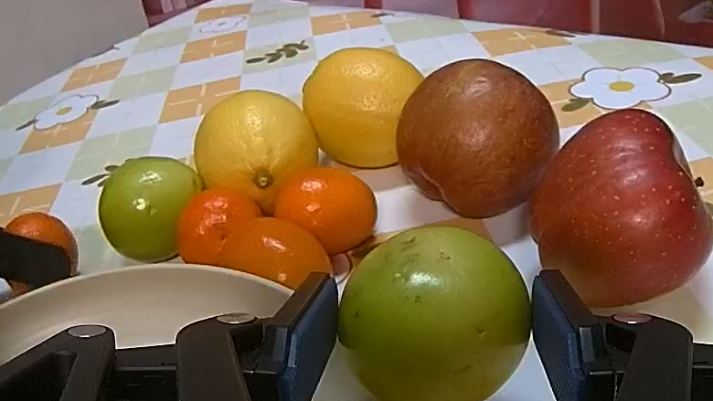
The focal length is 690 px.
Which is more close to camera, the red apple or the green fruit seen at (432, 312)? the green fruit
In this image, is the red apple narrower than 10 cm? yes
